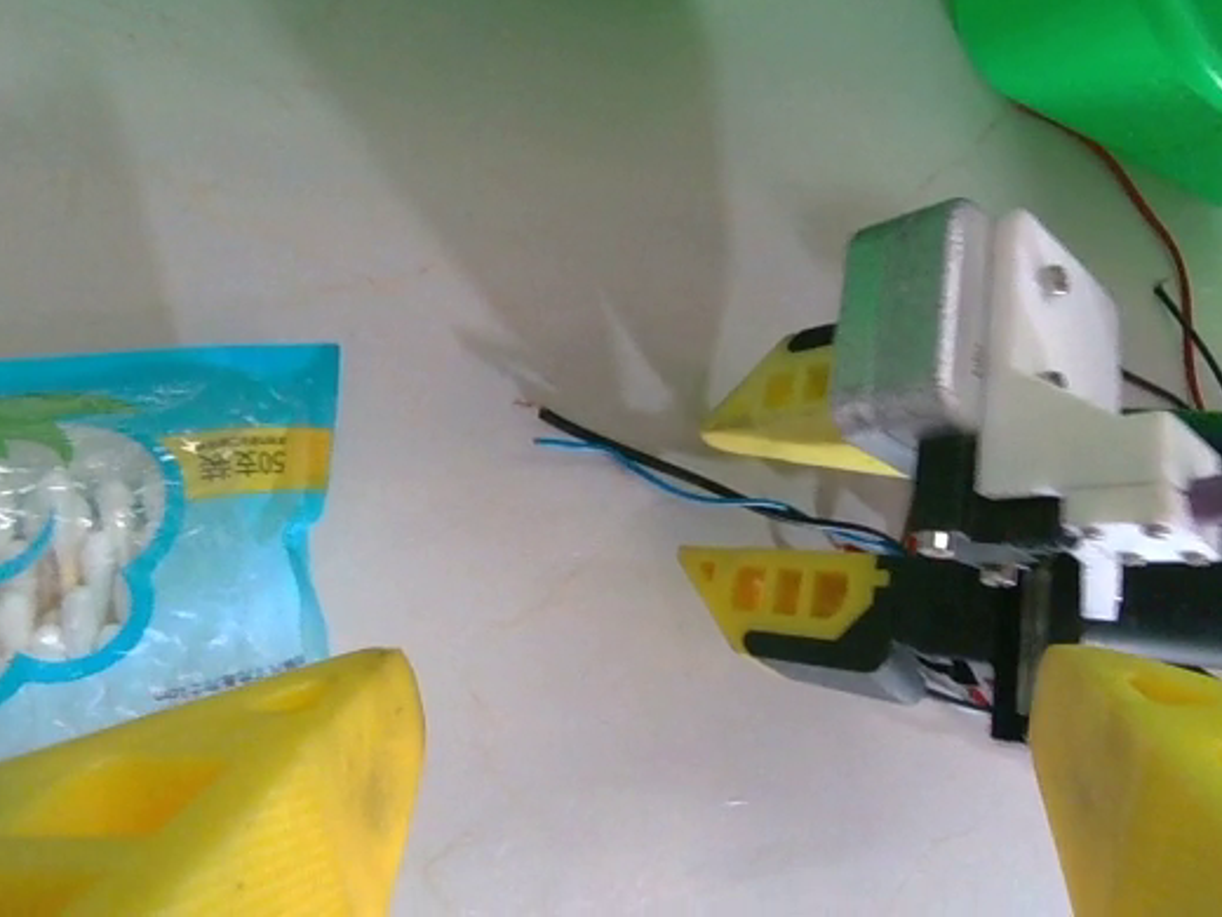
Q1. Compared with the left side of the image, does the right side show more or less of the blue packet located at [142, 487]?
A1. less

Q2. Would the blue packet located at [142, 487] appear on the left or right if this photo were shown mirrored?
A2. right

